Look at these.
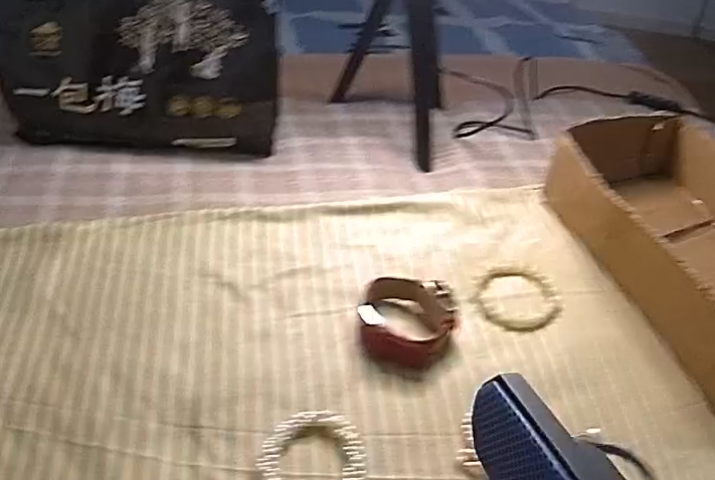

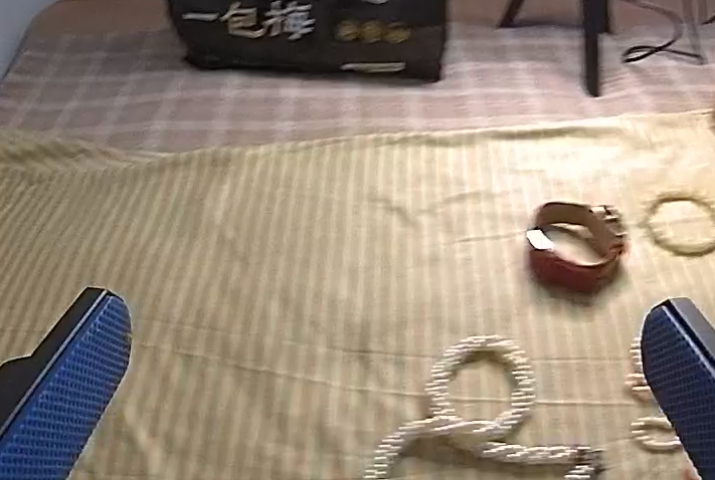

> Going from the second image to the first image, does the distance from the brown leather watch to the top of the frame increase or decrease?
Increase
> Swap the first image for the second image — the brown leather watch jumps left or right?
Right
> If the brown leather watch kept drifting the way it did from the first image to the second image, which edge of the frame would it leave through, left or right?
Right
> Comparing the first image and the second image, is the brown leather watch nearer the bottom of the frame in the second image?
No
